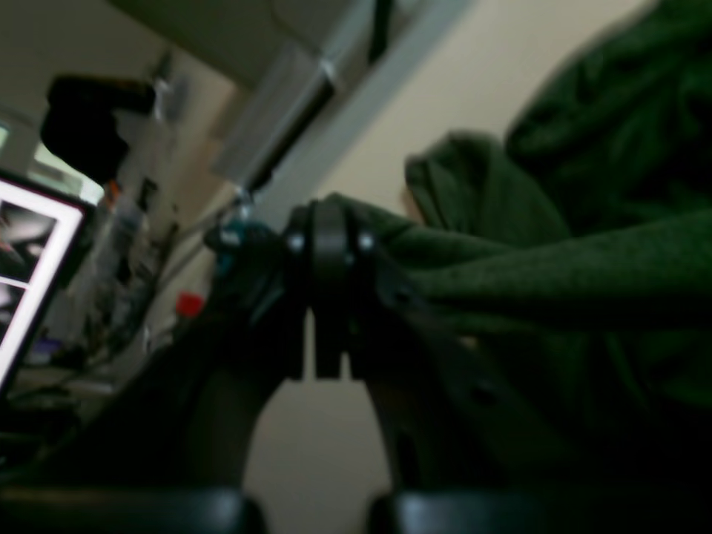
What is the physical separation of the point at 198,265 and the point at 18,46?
374.1cm

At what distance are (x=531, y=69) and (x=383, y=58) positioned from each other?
7.92 inches

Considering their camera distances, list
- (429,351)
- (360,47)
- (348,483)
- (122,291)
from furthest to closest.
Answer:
(122,291) > (360,47) > (348,483) > (429,351)

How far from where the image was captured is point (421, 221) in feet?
1.13

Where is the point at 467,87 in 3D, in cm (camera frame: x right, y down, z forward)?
(9.4, -15.3, 35.4)

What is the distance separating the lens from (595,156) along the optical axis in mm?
248

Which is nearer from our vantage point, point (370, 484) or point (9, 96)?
point (370, 484)

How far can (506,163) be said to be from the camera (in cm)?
26.7

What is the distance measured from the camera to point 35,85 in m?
3.05

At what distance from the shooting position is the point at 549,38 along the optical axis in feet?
1.01

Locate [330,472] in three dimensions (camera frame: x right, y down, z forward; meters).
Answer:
(-0.022, 0.169, 0.330)

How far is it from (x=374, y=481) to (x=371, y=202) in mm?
244

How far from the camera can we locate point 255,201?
59.8 cm

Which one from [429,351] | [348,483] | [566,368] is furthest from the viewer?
[348,483]

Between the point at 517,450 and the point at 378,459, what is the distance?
273 millimetres

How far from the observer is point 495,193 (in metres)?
0.26

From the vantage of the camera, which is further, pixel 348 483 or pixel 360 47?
pixel 360 47

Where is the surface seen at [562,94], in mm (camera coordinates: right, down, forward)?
(130, -109, 265)

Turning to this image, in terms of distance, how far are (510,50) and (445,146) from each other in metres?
0.09

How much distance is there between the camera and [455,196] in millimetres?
290

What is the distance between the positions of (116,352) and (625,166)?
0.87 metres

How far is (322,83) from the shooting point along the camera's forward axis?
0.54 m

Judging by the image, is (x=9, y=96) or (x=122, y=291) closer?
(x=122, y=291)
